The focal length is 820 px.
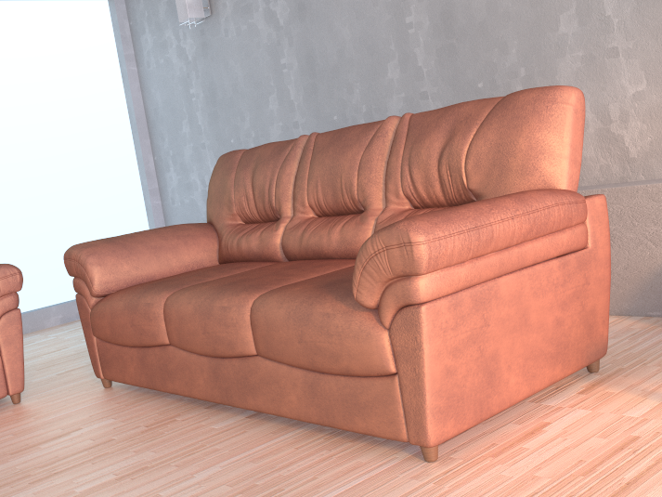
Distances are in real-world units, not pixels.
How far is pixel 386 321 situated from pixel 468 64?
7.03 feet

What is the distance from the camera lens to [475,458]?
221 cm

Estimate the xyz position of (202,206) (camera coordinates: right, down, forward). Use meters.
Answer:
(-0.93, -0.30, 5.96)

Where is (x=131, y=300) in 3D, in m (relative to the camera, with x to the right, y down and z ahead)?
(-0.80, 0.21, 3.28)

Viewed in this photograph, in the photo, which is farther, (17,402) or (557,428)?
(17,402)

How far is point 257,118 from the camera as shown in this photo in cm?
528

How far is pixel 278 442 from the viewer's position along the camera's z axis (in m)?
2.59

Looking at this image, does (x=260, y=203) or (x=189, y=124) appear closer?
(x=260, y=203)

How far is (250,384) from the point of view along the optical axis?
2.75 meters

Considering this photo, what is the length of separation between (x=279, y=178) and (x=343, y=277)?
104 centimetres

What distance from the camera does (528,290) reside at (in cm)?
241

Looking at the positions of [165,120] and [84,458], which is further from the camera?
[165,120]

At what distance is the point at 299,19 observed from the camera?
4.80 metres

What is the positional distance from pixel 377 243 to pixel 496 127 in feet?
2.65

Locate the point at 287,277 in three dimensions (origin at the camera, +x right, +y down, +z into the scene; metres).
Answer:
(-0.15, 0.10, 2.91)

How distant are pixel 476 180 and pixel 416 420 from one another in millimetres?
926

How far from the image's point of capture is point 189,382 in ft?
10.0

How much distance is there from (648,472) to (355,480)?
2.36 ft

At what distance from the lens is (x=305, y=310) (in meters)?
2.45

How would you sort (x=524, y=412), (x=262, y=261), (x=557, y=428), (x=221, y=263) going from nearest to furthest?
(x=557, y=428)
(x=524, y=412)
(x=262, y=261)
(x=221, y=263)

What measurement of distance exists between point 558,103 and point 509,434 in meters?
1.05

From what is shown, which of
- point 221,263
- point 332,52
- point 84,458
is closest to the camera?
point 84,458

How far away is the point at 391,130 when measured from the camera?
3178mm
